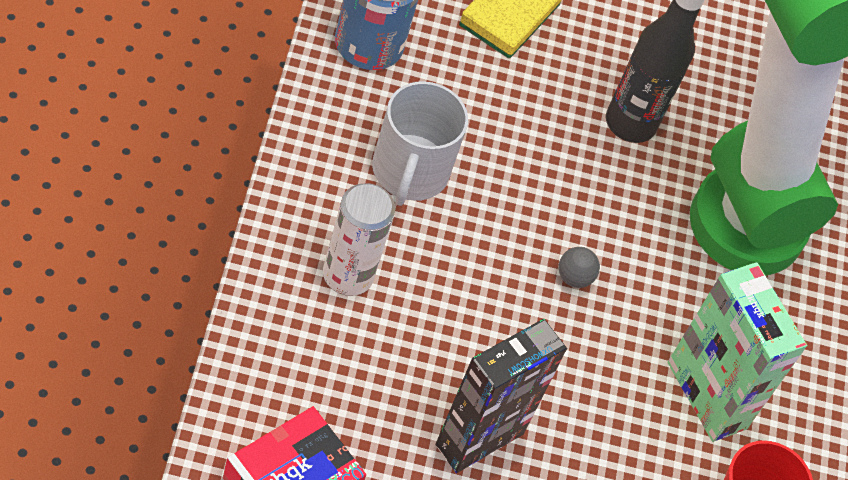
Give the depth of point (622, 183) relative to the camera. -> about 2.08 m
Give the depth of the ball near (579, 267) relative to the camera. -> about 1.97 m
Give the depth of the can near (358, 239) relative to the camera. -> about 1.85 m
